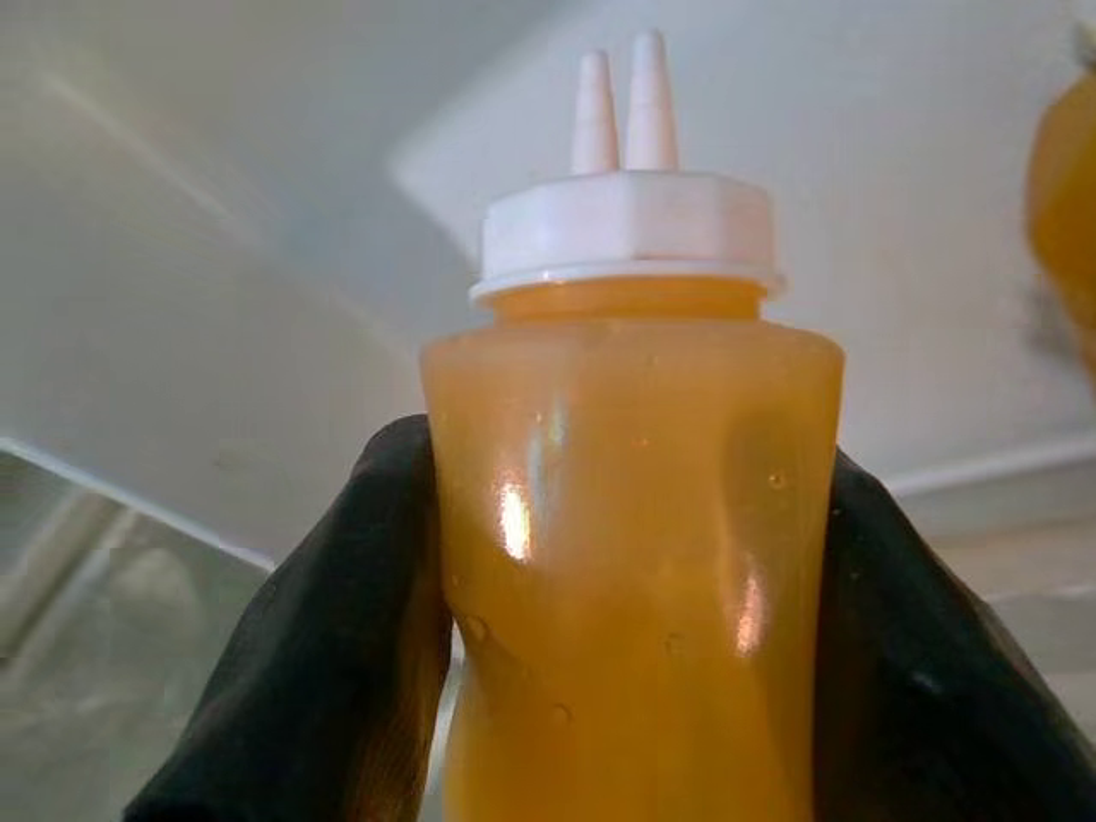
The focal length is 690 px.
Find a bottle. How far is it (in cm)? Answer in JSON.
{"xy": [634, 432], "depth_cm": 6.4}
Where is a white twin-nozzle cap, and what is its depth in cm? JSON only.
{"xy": [644, 218], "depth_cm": 6.6}
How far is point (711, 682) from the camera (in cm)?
6.6
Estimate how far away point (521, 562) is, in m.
0.068
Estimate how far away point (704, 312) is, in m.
0.067
